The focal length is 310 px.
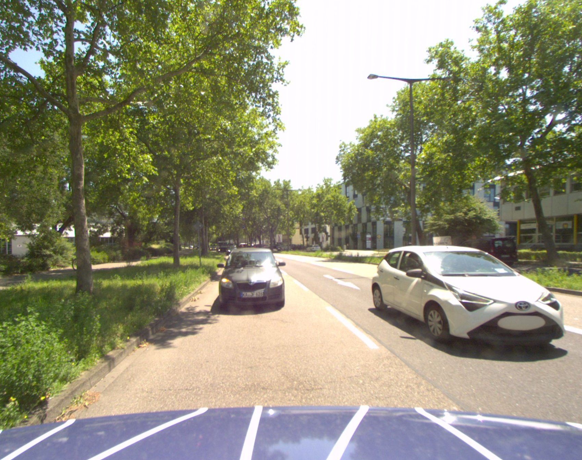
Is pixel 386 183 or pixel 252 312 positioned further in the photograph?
pixel 386 183

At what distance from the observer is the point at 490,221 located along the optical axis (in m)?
43.6

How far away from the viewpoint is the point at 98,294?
25.8 ft

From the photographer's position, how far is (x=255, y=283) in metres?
7.52

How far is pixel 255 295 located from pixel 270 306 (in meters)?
0.50

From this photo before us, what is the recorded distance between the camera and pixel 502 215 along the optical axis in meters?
38.5

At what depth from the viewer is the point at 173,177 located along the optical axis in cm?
1876

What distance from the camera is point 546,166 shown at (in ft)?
75.9

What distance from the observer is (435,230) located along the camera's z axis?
48.3 m

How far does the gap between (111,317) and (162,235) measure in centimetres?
4762

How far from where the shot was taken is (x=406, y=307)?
5.78 metres

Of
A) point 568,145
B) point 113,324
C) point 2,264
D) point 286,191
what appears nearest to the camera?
point 113,324

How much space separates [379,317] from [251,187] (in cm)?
3105

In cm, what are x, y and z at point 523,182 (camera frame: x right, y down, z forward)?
(1627, -327, 2437)

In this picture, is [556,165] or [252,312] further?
[556,165]

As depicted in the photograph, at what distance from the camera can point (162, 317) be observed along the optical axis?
632 centimetres

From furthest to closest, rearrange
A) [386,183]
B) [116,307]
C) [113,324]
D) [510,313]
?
[386,183] > [116,307] > [113,324] > [510,313]

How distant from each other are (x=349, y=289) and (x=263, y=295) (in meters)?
5.59

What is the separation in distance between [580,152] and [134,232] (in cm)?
4381

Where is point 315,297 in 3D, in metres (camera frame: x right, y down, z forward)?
(0.73, 2.17, 10.03)

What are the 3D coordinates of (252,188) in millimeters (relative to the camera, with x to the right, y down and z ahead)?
(-4740, -4788, 36848)

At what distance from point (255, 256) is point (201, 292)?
124 inches

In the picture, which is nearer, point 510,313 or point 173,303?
point 510,313
